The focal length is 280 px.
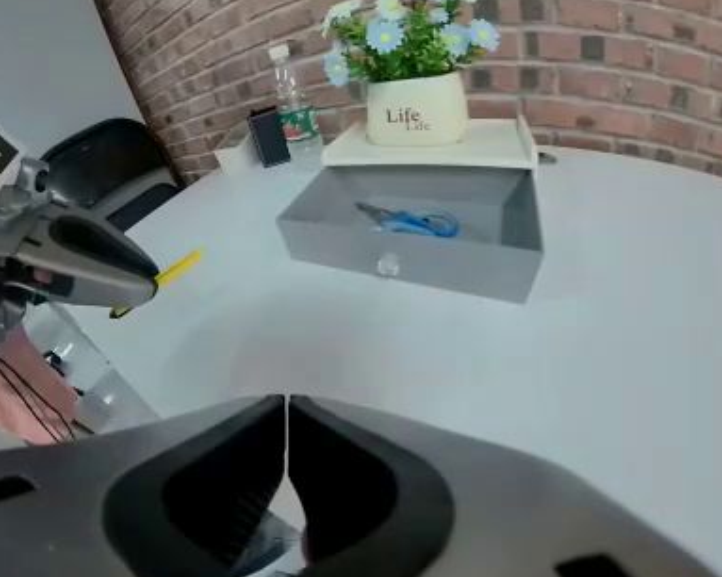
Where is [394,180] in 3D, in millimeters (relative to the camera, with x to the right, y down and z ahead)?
(49, -143, 364)

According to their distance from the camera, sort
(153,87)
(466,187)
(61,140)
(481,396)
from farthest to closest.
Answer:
(153,87) → (61,140) → (466,187) → (481,396)

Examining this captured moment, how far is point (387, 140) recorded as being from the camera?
34.4 centimetres

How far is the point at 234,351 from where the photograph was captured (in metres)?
0.255

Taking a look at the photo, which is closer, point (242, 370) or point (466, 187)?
point (242, 370)

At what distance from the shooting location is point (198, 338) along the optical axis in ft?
0.876

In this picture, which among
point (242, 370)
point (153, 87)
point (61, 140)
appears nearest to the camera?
point (242, 370)

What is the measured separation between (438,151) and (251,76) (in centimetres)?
55.0

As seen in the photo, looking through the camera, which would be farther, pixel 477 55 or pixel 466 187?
pixel 466 187

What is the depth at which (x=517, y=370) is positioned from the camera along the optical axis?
0.217 m

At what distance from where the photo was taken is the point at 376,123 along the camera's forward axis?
1.088ft

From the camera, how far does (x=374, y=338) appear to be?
0.830 feet

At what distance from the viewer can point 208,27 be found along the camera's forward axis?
45.3 centimetres

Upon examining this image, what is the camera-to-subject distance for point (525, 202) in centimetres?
27.5

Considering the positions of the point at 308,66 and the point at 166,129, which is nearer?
the point at 308,66

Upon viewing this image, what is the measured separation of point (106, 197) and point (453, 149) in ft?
2.798

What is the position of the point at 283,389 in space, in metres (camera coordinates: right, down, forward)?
(-0.062, 0.086, 0.225)

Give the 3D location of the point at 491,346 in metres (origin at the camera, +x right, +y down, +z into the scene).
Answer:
(0.108, 0.048, 0.234)

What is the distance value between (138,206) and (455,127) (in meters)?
0.858

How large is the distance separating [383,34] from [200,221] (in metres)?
0.420

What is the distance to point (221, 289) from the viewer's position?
1.046 ft

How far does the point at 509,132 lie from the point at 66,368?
2232mm

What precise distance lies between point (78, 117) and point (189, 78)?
0.345 meters
